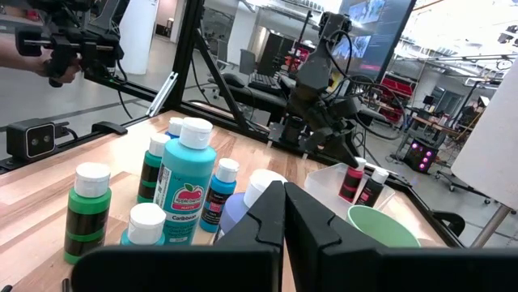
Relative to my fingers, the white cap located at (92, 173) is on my left.
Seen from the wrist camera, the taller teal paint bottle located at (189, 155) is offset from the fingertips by 7.4 centimetres left.
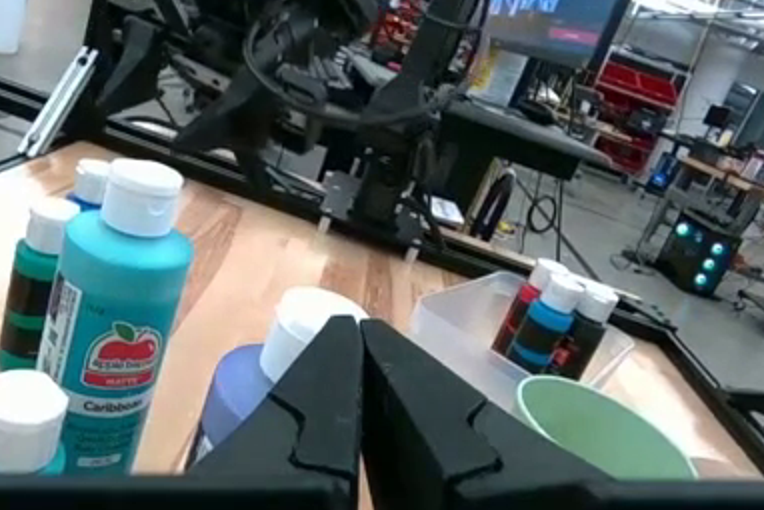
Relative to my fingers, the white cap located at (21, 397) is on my left.
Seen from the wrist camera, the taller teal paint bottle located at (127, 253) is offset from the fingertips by 7.4 centimetres left.
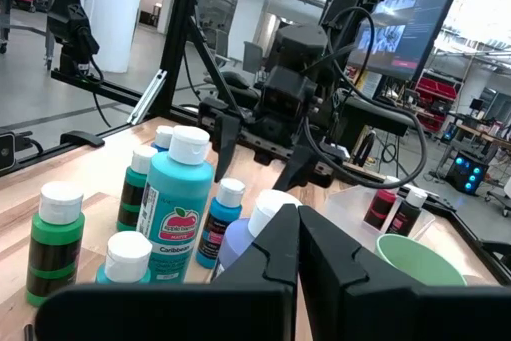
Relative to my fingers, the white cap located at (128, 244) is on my left.
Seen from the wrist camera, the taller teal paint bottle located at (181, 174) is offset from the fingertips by 7.3 centimetres left.
